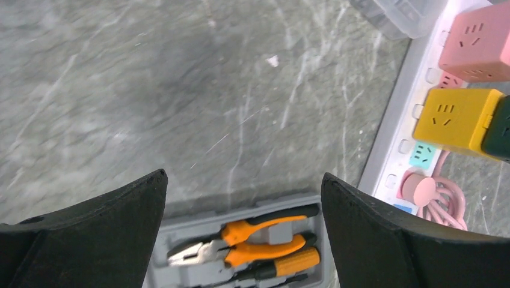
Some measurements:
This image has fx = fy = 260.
In the camera image, which way should you not move to go from the white power strip toward the pink adapter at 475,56, right or left?
Answer: left
To find the pink adapter in a copy of this photo flipped top-to-bottom, should you look on the right or left?
Answer: right
Should a person facing the camera turn left to look at the white power strip?
Answer: yes
From the camera's view, if a tape measure were pulled out from the yellow cube at 457,112 to reach the gripper, which way would it extend, left or right?
Answer: left
